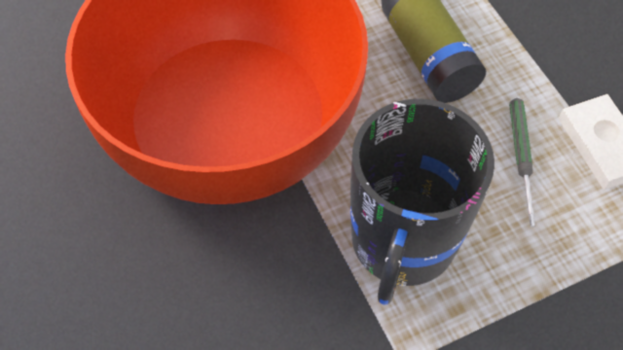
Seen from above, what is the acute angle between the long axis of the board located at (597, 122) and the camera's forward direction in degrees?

21 degrees

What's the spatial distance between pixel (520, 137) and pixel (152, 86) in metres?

0.309 meters

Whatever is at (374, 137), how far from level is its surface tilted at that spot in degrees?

89 degrees

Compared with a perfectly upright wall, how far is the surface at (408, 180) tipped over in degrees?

4 degrees

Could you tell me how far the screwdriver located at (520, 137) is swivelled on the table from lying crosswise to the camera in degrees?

89 degrees

